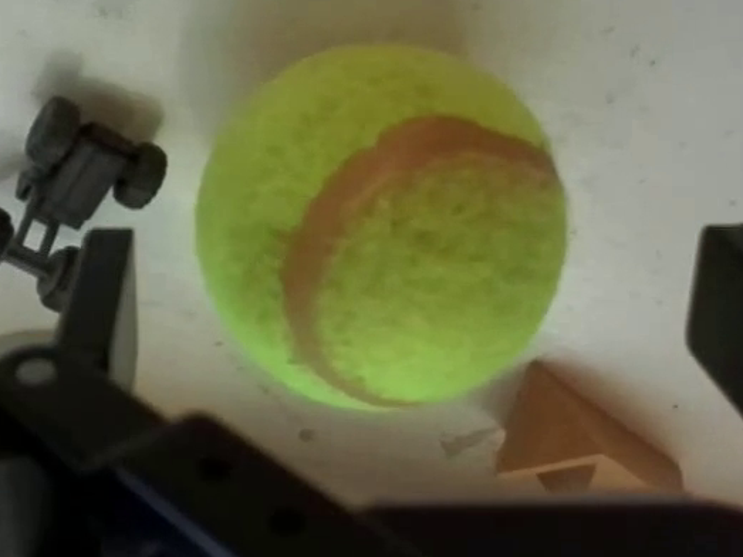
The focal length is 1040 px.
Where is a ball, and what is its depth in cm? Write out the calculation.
Pixel: (378, 191)
Opposite edges: (196, 227), (566, 227)
Apparent span = 566 - 196 = 370 px
True span: about 5.8 cm
Depth = focal length * true span / apparent span = 1040 * 5.8 / 370 = 16.3 cm
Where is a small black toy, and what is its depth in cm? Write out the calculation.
Pixel: (87, 165)
Opposite edges: (24, 270), (113, 129)
Apparent span = sqrt((113 - 24)^2 + (270 - 129)^2) = 167 px
True span: about 3.3 cm
Depth = focal length * true span / apparent span = 1040 * 3.3 / 167 = 20.6 cm
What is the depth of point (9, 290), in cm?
22.2
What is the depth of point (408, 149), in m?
0.154
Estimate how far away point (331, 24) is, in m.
0.194
